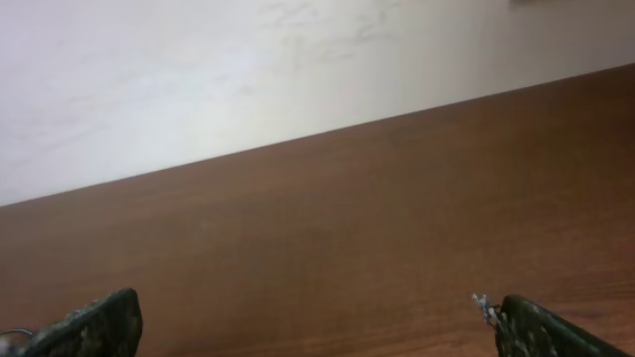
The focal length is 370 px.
The surface at <447, 346> appears at a camera distance of 26.0 cm.
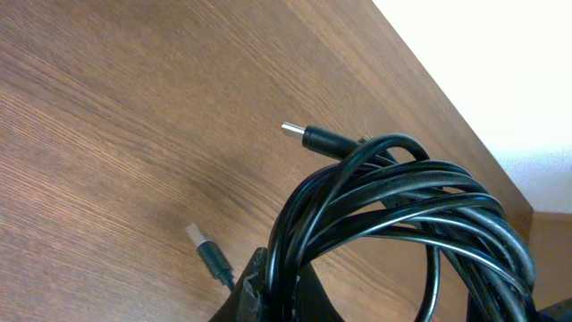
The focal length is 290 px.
The surface at <202, 87> appears at a camera distance of 32.6 cm.
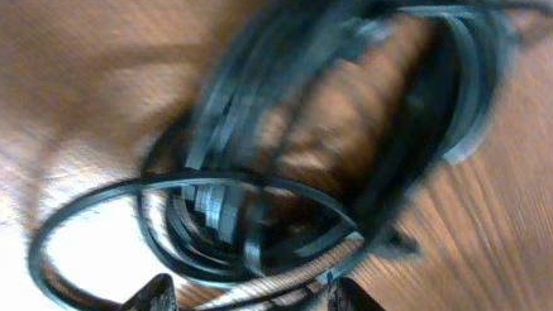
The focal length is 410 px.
The surface at <316, 231> appears at a camera distance of 13.8 cm.
